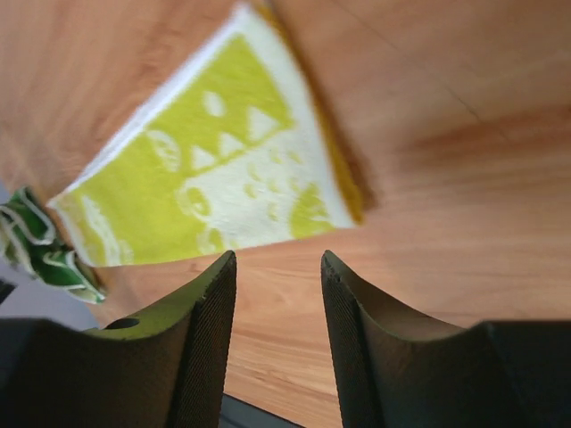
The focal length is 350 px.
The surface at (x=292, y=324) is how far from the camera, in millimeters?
Depth: 277mm.
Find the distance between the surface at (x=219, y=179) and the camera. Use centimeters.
Roughly 23cm.
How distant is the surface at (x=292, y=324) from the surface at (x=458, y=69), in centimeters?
They're about 22cm apart.
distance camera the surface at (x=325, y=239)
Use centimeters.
Close to 21cm.
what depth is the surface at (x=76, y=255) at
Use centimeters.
That's 58cm.
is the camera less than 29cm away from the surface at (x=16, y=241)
no
